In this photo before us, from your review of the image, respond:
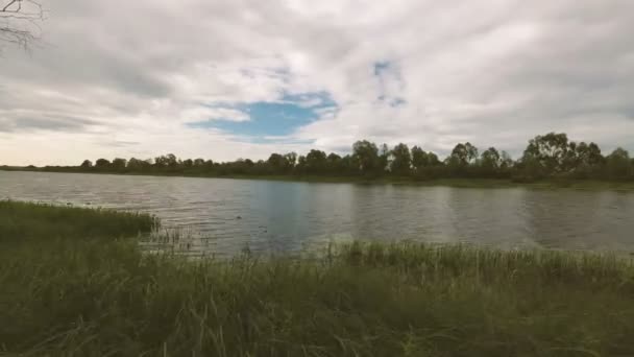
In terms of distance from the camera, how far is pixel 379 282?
6512mm

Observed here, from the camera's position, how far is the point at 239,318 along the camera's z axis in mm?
4668

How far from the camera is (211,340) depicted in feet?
14.2

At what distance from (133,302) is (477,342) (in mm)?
5155

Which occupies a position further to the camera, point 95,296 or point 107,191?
point 107,191

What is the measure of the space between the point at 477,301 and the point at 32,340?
6.79 metres

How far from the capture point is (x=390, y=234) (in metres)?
22.8

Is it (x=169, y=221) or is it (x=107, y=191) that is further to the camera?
(x=107, y=191)

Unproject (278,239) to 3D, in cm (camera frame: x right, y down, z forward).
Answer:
(-231, 371, 1980)

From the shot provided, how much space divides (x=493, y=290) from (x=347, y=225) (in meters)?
18.4

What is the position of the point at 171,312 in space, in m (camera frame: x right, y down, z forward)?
(-2.22, 2.04, 4.97)

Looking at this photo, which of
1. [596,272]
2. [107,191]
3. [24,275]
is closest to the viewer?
[24,275]

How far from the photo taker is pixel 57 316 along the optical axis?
4.71 metres

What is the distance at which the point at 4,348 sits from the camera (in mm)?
3639

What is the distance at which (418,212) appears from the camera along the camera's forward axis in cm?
3597

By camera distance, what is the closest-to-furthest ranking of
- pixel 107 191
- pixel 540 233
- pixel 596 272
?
pixel 596 272, pixel 540 233, pixel 107 191

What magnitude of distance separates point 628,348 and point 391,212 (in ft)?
102

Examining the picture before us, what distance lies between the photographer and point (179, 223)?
953 inches

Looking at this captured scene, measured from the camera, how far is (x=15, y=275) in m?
5.89

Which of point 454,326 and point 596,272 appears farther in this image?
point 596,272

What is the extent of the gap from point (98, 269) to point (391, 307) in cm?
602

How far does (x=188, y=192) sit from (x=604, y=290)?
58506mm

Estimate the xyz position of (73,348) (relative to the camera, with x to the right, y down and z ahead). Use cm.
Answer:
(-287, 200, 384)
